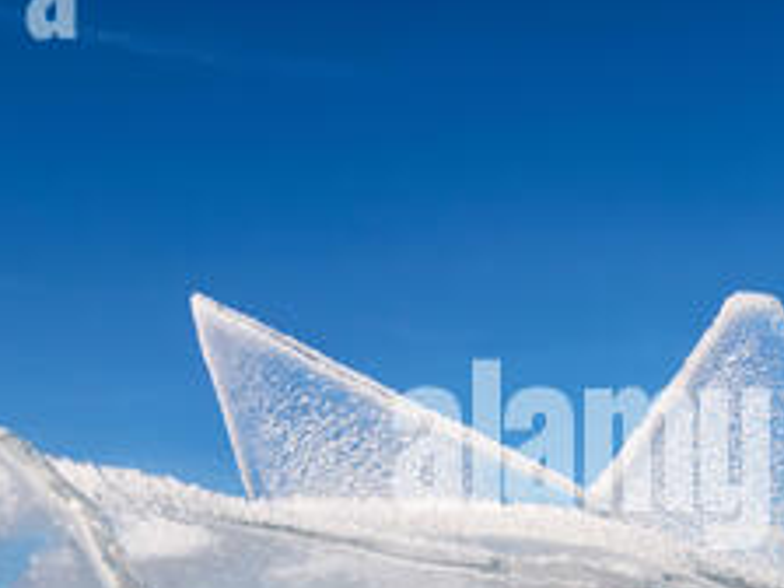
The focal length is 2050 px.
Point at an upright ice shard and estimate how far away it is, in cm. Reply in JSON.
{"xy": [348, 428], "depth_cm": 195.0}
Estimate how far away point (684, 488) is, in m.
1.972
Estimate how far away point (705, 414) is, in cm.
202.0
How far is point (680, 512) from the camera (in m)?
1.968
